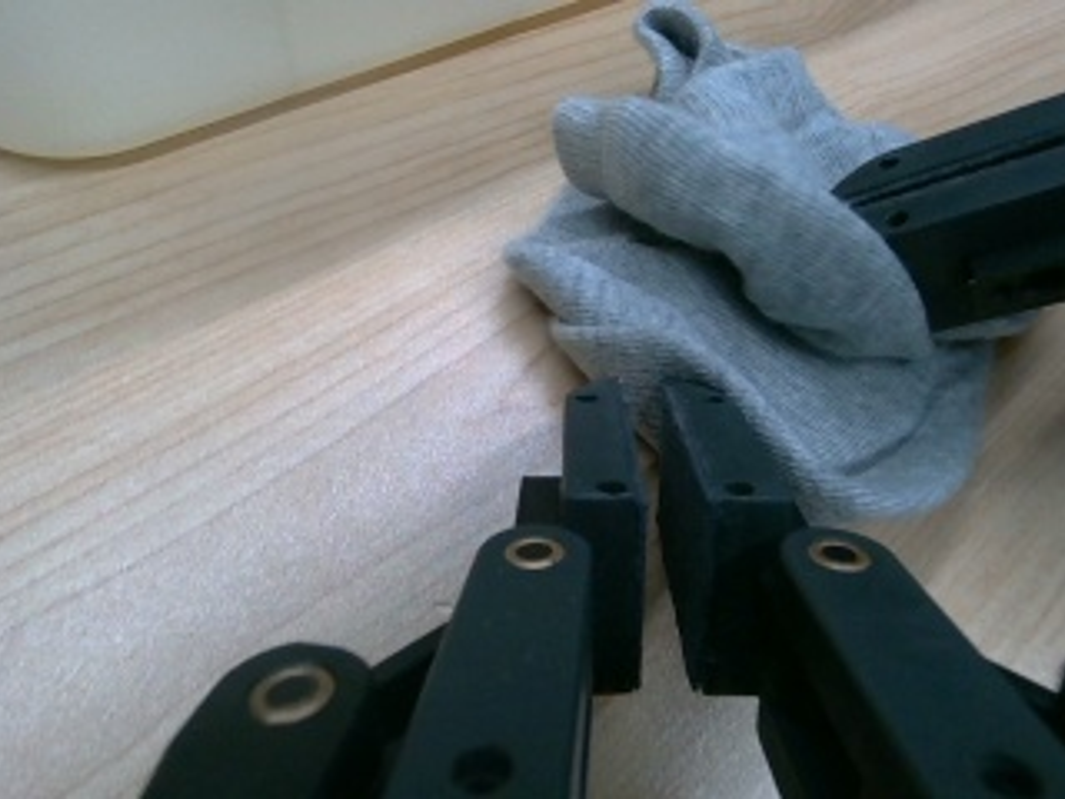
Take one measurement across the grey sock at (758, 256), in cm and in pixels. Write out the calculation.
True size: about 8.2 cm
Endpoints: (554, 125), (982, 400)
Apparent size = sqrt((982 - 554)^2 + (400 - 125)^2) = 509 px
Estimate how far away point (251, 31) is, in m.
0.129
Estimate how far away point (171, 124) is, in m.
0.134
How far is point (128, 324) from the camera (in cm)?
11.7
